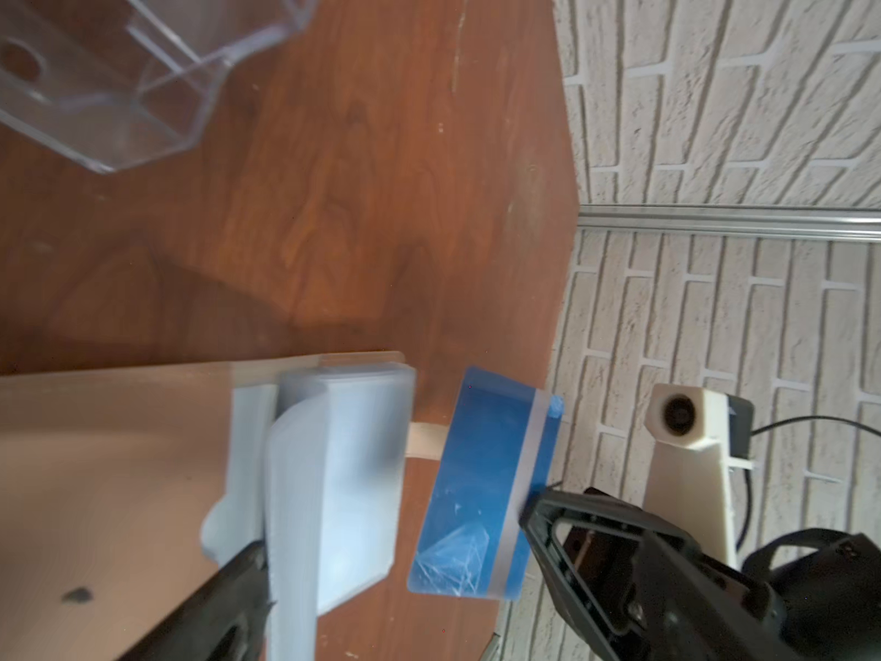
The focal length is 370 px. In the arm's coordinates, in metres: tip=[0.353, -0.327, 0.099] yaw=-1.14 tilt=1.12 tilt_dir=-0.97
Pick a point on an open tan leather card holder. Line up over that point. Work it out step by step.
Open tan leather card holder: pixel (80, 458)
Where the gripper would land: (271, 472)
Error right in the image ≈ -0.037 m
Error up in the image ≈ 0.024 m
Image right, in the arm's axes = (cos(yaw), sin(yaw)) = (cos(-1.14), sin(-1.14)) = (0.418, -0.909)
Image up, in the arm's axes = (-sin(yaw), cos(yaw)) = (0.909, 0.418)
Move = error right * image right + error up * image up = -0.037 * (0.418, -0.909) + 0.024 * (0.909, 0.418) = (0.006, 0.044) m
New position = tip + move = (0.353, -0.327) + (0.006, 0.044) = (0.359, -0.283) m
Distance to move = sqrt(0.006^2 + 0.044^2) = 0.044 m
Lined up to begin with (within 0.02 m)? 0.044 >= 0.02, so no
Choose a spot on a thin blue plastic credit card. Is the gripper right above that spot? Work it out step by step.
Thin blue plastic credit card: pixel (482, 480)
Where the gripper would land: (271, 472)
Error right in the image ≈ 0.065 m
Error up in the image ≈ -0.032 m
Image right, in the arm's axes = (cos(yaw), sin(yaw)) = (cos(-1.14), sin(-1.14)) = (0.418, -0.909)
Image up, in the arm's axes = (-sin(yaw), cos(yaw)) = (0.909, 0.418)
Move = error right * image right + error up * image up = 0.065 * (0.418, -0.909) + (-0.032) * (0.909, 0.418) = (-0.002, -0.072) m
New position = tip + move = (0.353, -0.327) + (-0.002, -0.072) = (0.351, -0.399) m
Distance to move = sqrt((-0.002)^2 + (-0.072)^2) = 0.072 m
Lined up (within 0.02 m)? 0.072 >= 0.02, so no
